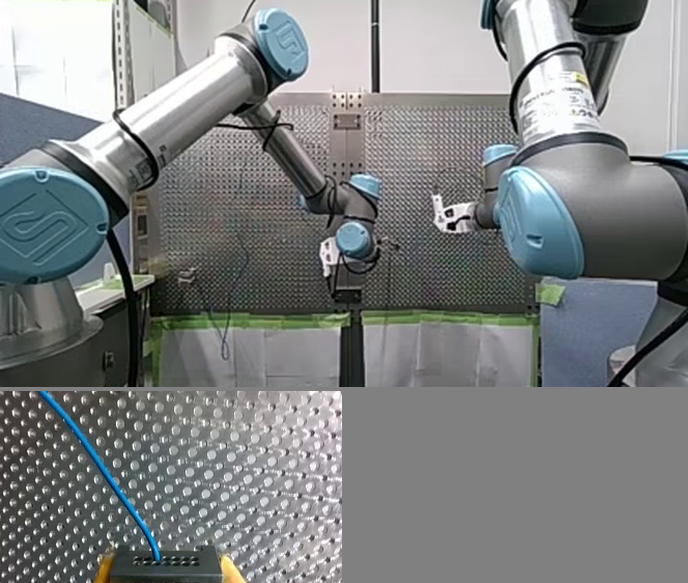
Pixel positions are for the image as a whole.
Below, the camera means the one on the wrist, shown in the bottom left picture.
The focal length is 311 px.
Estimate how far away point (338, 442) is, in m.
0.30
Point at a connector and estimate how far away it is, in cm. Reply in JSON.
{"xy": [166, 573], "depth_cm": 12.2}
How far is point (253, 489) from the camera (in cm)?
32.1
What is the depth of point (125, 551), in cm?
13.6
